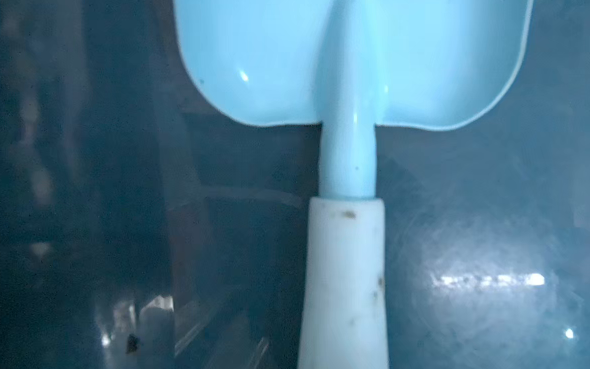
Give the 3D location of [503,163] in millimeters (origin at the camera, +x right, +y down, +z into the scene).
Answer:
(54, -5, 79)

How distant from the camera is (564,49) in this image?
71mm

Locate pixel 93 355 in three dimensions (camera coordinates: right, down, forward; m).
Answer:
(-0.054, 0.044, 0.102)

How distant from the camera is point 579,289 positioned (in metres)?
0.084

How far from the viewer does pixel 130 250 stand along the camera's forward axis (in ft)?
0.309

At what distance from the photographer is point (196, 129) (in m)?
0.086

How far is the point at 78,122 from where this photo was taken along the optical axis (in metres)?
0.089

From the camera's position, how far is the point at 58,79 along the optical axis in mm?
87

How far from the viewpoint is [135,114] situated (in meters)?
0.087

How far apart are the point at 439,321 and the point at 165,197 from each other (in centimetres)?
8.0

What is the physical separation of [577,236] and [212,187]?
0.098m

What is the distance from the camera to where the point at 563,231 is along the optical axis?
8.1cm

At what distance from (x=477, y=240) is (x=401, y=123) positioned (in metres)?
0.037

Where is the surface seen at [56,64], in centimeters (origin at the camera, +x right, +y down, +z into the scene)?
(-5.4, -2.6, 8.7)

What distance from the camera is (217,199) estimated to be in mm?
89

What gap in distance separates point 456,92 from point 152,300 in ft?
0.307

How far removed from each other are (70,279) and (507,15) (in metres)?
0.126

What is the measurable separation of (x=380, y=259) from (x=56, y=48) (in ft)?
0.284
